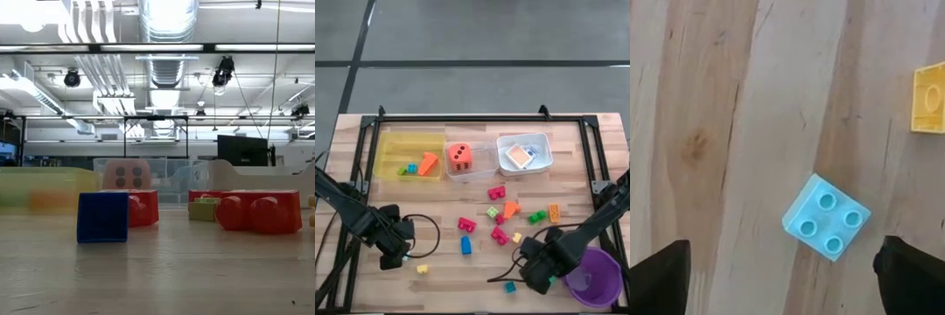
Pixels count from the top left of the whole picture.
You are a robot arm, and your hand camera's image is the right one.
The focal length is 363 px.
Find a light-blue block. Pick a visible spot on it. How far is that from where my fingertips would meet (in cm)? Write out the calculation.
Where the fingertips would meet: pixel (782, 253), depth ~ 11.0 cm
Light-blue block: pixel (826, 216), depth ~ 17.9 cm
Forward = object depth - fingertip depth = 17.9 - 11.0 = 6.9 cm
Right of the fingertips ~ 2.8 cm
Down from the fingertips ~ -0.6 cm
Straight-line distance = sqrt(forward**2 + right**2 + down**2) = sqrt(6.9**2 + 2.8**2 + (-0.6)**2) = 7.5 cm
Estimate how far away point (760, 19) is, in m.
0.180
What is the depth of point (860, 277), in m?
0.210
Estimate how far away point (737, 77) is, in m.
0.185
